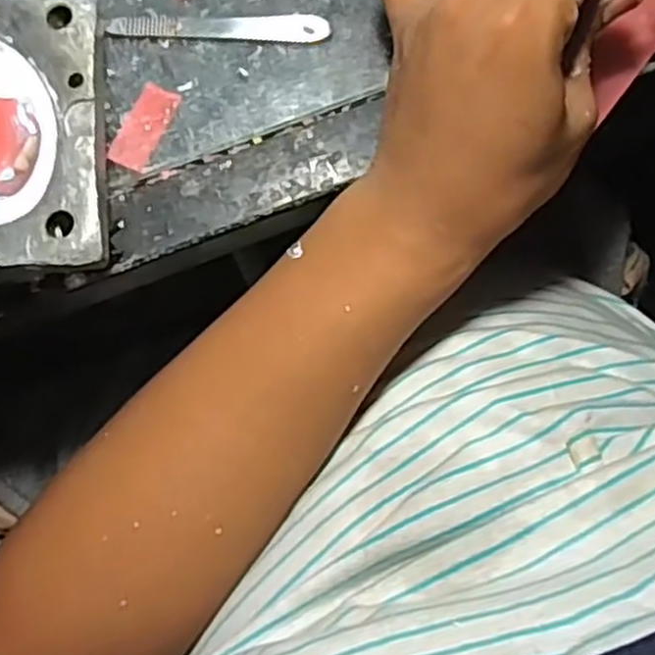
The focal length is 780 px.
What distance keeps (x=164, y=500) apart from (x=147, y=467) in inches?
0.54

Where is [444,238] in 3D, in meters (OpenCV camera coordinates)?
(0.045, -0.035, 0.295)

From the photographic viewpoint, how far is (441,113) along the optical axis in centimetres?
28.1

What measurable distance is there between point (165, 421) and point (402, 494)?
0.094 m

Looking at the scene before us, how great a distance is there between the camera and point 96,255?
0.957 ft

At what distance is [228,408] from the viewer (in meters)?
0.302

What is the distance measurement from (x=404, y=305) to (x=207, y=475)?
0.317 ft

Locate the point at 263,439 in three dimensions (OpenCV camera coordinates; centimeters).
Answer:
(-2.4, 4.0, 30.4)

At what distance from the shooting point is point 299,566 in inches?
12.07

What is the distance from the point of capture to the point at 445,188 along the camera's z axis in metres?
0.284

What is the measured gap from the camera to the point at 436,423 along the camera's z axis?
313 millimetres

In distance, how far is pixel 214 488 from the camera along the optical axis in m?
0.300

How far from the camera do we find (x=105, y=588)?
29.2cm

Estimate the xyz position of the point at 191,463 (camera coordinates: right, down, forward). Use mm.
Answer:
(-50, 48, 300)

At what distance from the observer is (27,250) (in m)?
0.288
